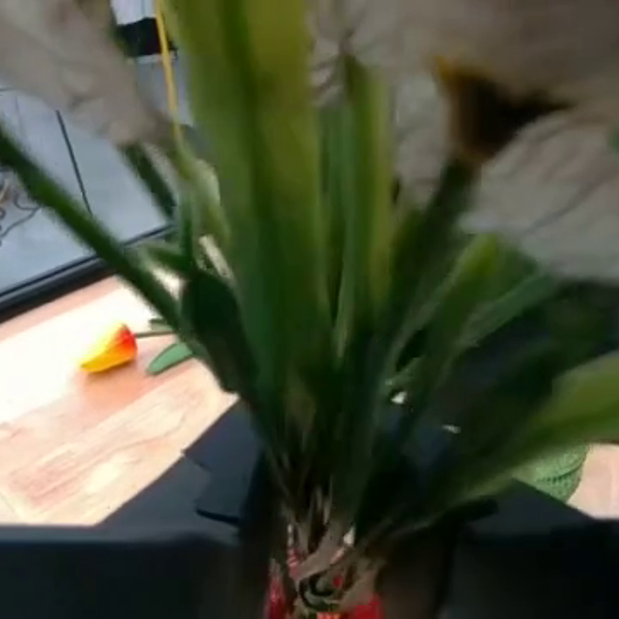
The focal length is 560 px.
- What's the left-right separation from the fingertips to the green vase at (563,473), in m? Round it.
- 0.14 m right
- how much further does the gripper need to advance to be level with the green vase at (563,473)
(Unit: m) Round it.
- 0.12 m
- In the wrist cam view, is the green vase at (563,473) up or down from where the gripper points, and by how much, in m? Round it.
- 0.10 m down
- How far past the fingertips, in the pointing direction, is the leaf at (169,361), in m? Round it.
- 0.29 m
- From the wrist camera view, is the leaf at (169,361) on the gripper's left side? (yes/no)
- Yes
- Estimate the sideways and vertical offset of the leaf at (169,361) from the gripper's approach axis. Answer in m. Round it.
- 0.07 m left; 0.12 m down
